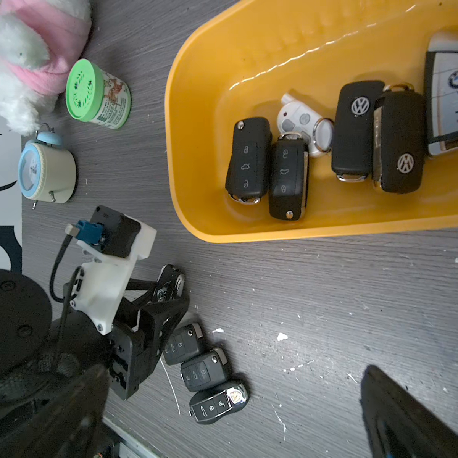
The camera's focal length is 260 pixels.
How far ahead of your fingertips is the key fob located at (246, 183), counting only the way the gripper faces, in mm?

154 millimeters

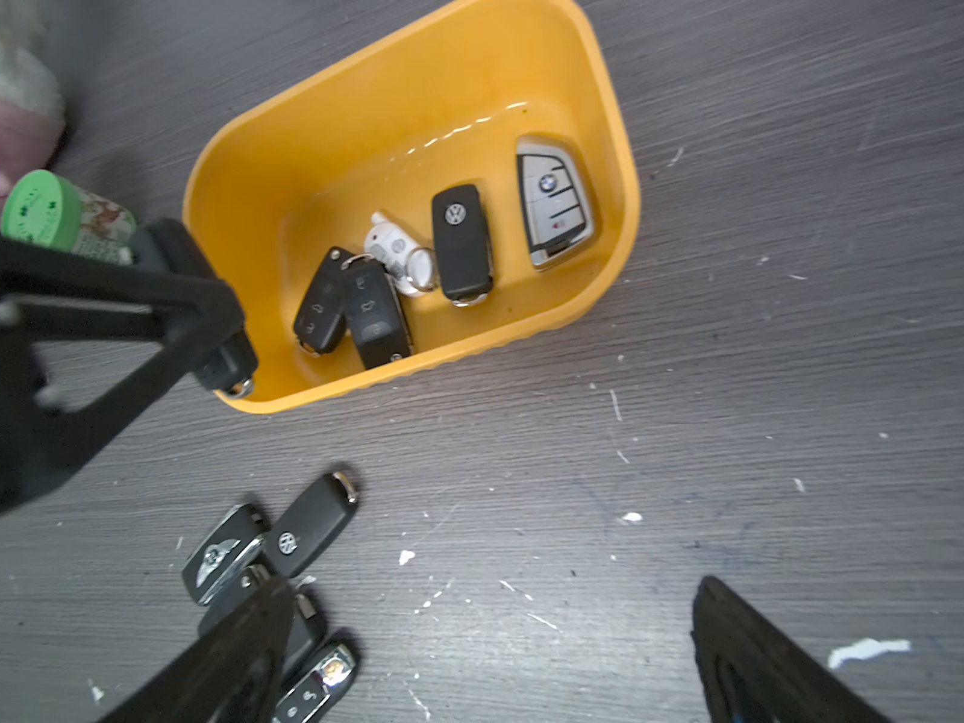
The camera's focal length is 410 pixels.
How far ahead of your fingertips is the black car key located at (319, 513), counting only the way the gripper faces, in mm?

125 millimeters

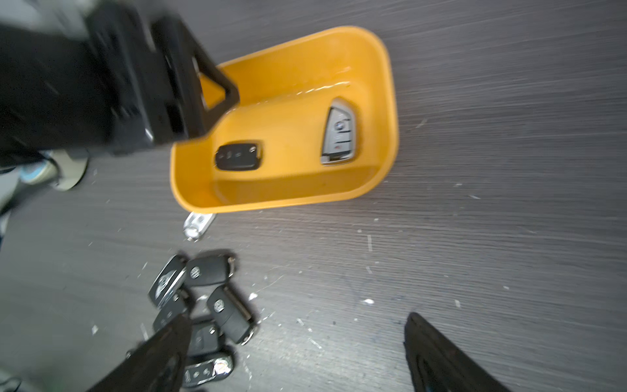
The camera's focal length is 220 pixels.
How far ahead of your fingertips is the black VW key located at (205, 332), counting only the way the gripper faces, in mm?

109 millimeters

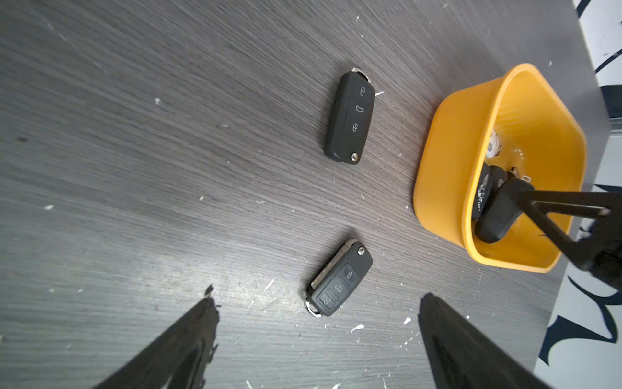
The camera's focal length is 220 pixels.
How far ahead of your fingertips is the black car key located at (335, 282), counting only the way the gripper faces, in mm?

65 millimeters

